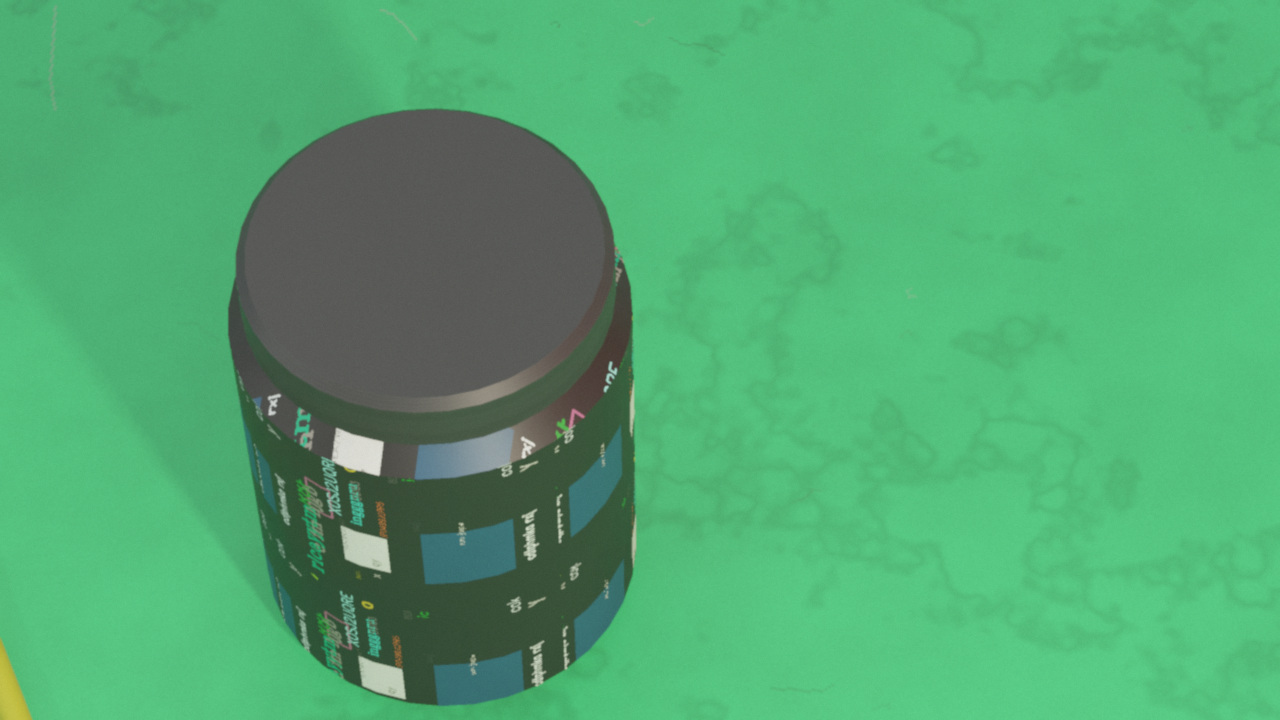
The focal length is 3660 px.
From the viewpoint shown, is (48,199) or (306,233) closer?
(306,233)

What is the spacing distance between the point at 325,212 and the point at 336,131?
0.020 metres

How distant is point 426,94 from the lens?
882 millimetres

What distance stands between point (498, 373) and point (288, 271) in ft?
0.157

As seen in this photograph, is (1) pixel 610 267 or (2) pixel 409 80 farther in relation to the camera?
(2) pixel 409 80

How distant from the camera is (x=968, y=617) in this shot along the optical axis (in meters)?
0.796

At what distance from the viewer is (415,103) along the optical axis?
880mm

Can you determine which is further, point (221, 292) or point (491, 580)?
point (221, 292)

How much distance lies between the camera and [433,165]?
0.725 m

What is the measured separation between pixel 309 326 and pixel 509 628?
9.0 cm

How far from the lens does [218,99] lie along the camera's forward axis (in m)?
0.881

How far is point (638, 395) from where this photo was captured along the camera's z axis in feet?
2.724

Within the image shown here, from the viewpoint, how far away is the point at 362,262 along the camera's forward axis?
71.1cm

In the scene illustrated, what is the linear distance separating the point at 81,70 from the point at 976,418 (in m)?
0.235

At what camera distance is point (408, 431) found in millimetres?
698

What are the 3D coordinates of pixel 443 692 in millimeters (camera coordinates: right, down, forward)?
(-41, 70, 772)

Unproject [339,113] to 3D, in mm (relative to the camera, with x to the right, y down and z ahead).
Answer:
(-72, -59, 878)
